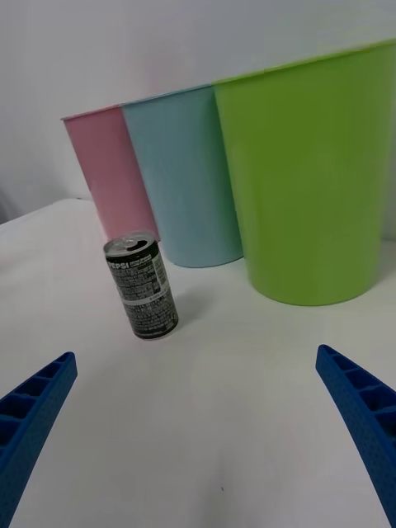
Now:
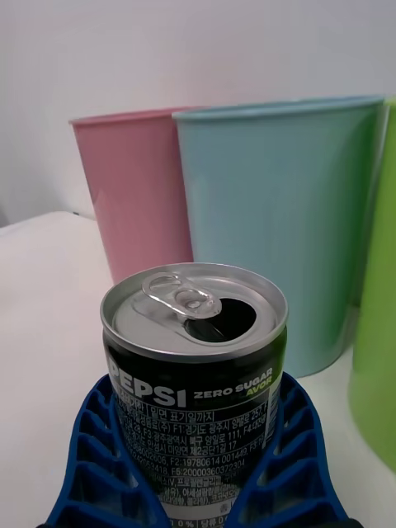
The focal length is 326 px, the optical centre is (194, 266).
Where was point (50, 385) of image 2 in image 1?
[63, 290]
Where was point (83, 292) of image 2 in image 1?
[84, 245]
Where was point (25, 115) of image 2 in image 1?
[30, 122]
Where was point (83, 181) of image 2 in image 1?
[80, 169]
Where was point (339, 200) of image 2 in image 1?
[209, 145]
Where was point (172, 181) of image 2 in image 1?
[128, 151]
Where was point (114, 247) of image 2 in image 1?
[98, 202]
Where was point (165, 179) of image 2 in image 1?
[123, 150]
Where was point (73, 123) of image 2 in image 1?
[64, 119]
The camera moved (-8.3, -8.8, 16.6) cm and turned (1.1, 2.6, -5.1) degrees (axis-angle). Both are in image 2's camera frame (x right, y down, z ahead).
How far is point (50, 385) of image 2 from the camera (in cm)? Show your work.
Same point in image 1: (63, 290)
Lens distortion: small
Corrected for the turn = (63, 290) rotated by (-1.1, -2.6, 5.1) degrees = (43, 284)
Parallax in y = 284 - 385 = -101 px
Pixels from centre = 284 - 266 = 18 px
Depth = (focal length × move down - pixels from centre × move ahead) / parallax = (326 × (-8.8) - 18 × 16.6) / (-101) = (-2868.8 - 298.8) / (-101) = -3167.6 / (-101) = 31.4 cm
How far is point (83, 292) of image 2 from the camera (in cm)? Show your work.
Same point in image 1: (84, 245)
Lens distortion: small
Corrected for the turn = (84, 245) rotated by (-1.1, -2.6, 5.1) degrees = (70, 240)
Parallax in y = 240 - 292 = -52 px
Pixels from centre = 240 - 266 = -26 px
Depth = (focal length × move down - pixels from centre × move ahead) / parallax = (326 × (-8.8) - (-26) × 16.6) / (-52) = (-2868.8 - (-431.6)) / (-52) = -2437.2 / (-52) = 46.9 cm
